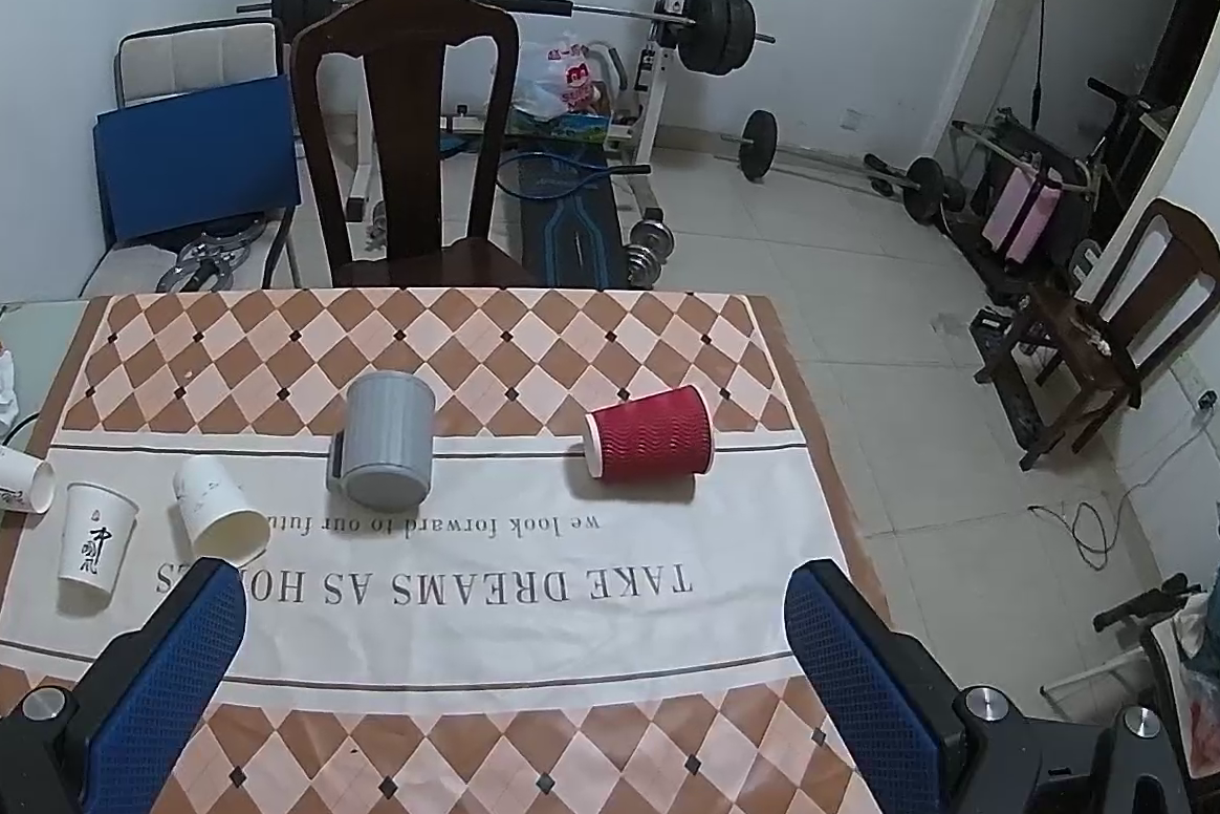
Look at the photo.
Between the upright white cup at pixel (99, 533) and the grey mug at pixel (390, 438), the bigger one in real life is the grey mug.
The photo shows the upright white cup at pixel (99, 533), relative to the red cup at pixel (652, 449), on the left.
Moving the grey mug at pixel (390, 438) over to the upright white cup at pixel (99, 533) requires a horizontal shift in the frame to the left.
